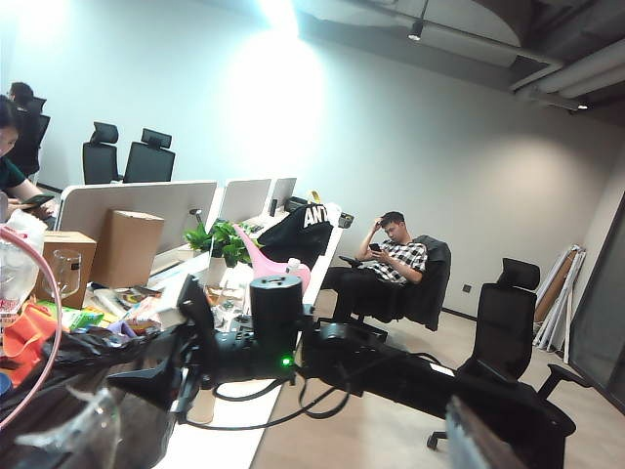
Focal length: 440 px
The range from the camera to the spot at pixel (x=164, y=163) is 4.73 m.
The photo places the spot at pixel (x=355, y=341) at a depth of 0.49 m.
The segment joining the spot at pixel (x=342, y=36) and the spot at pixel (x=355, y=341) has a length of 4.95 m.
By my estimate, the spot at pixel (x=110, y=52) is 4.91 m from the camera.
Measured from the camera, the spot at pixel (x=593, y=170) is 4.96 m away.
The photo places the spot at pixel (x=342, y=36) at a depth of 4.87 m.
